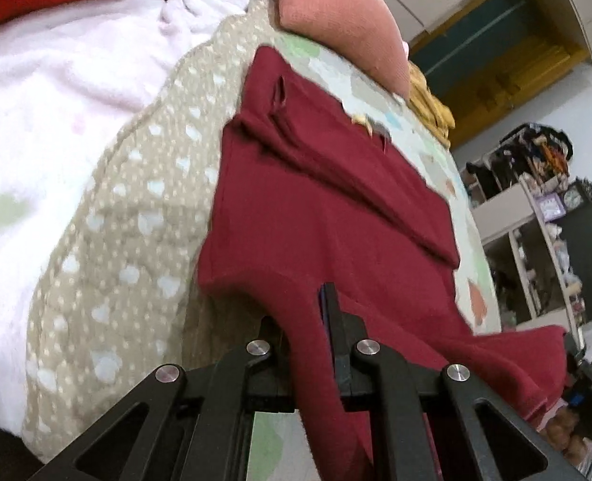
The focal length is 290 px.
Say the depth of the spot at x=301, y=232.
About 250 mm
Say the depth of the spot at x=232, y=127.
About 246 mm
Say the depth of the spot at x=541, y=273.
About 1326 mm
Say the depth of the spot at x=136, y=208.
About 168 mm
